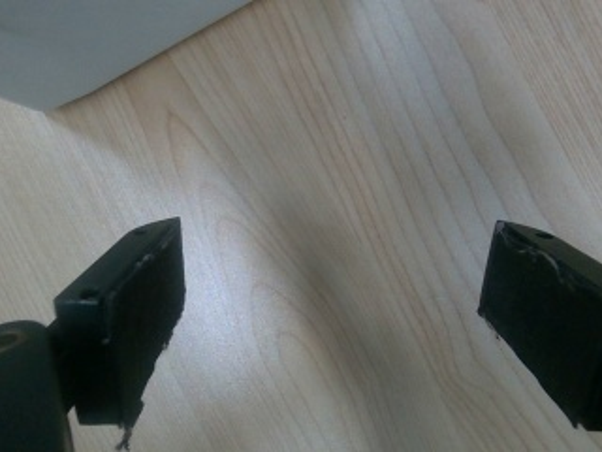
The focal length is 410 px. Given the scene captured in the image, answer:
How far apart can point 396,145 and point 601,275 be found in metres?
0.10

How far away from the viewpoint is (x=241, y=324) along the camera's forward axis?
0.534 ft

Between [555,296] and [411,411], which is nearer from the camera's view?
[555,296]

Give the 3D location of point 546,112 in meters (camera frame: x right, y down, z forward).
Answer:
(0.095, -0.044, 0.160)

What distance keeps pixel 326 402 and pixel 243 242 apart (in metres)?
0.07

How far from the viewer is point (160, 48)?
0.15m

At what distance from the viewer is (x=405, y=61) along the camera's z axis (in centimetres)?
16.0

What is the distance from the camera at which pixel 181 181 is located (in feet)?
0.53

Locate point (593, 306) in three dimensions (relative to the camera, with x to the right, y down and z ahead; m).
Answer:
(0.048, 0.013, 0.068)

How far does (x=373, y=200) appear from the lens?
0.16 metres

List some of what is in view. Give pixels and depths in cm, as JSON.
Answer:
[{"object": "bin", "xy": [36, 38], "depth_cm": 11.2}]

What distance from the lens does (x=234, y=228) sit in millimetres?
162

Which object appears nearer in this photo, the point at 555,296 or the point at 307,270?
the point at 555,296

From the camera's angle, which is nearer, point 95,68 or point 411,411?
point 95,68

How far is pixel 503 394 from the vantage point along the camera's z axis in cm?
16.2

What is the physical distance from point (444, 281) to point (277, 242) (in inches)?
2.66

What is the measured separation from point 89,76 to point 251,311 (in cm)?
10.6

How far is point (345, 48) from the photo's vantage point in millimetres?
160
